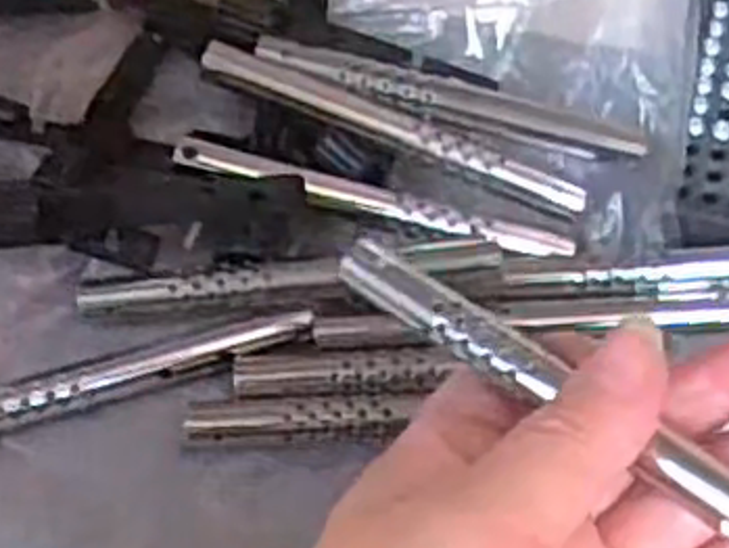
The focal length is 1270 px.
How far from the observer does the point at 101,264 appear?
1.127ft

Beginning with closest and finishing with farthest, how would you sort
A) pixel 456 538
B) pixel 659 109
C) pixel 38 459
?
pixel 456 538
pixel 38 459
pixel 659 109

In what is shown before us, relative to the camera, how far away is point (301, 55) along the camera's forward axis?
0.354 metres

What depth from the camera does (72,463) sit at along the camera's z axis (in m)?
0.315

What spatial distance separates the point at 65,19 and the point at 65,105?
34 mm

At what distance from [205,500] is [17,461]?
4.7 centimetres

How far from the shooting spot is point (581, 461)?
0.220 metres

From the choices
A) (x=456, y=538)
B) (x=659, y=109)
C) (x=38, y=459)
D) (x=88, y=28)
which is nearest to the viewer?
(x=456, y=538)

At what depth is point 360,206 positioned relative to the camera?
0.338 meters

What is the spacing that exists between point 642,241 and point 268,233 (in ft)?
0.329

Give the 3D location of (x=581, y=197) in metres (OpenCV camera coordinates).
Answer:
(0.059, -0.021, 0.347)

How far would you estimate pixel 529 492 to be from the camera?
0.700 ft

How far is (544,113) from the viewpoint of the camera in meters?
0.350

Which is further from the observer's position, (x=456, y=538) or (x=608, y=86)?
(x=608, y=86)

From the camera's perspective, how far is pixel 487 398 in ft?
0.848

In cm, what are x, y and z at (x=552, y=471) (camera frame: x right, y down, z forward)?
(3.2, 3.4, 21.7)

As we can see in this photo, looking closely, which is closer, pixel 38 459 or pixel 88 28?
pixel 38 459

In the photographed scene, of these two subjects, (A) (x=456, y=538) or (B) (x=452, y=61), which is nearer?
(A) (x=456, y=538)

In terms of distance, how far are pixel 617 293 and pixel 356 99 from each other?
88mm

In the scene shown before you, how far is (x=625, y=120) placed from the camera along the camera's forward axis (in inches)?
13.89

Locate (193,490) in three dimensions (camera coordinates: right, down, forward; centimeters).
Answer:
(-4.2, 5.3, 31.3)

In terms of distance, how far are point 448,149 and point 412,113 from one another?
0.014 metres
